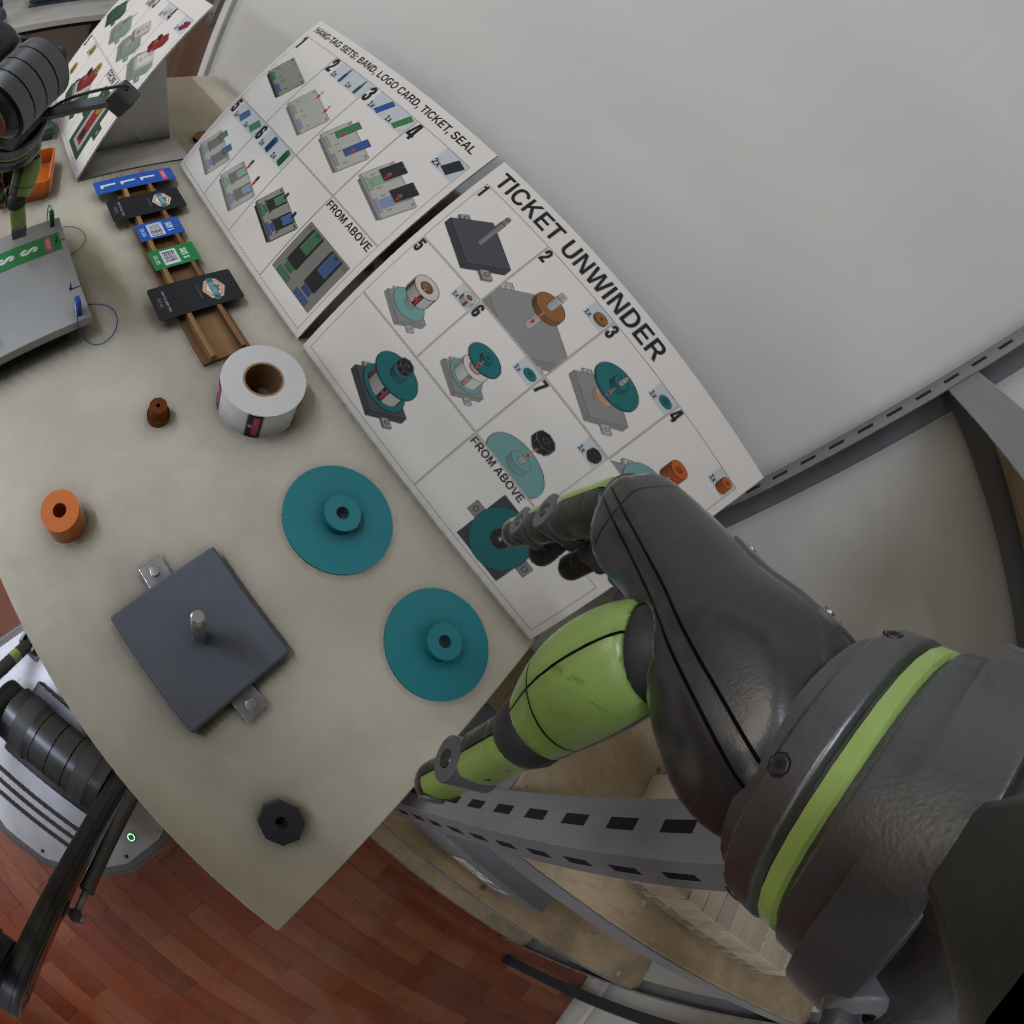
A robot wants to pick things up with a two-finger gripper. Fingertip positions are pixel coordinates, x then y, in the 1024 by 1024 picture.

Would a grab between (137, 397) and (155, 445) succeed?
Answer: No

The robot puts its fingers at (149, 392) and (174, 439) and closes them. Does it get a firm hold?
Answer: Yes

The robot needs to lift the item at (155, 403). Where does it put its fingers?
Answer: [[136, 418], [180, 415]]

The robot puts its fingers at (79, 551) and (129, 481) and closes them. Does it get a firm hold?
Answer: No

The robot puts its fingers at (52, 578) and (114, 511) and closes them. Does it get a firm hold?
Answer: No

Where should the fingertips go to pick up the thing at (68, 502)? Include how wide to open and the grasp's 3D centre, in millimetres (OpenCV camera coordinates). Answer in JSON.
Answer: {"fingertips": [[40, 539], [90, 502]], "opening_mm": 57, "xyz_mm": [-367, 7, 266]}

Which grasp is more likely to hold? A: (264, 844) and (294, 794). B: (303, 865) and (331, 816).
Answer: A

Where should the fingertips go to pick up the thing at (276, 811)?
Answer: [[251, 837], [305, 800]]

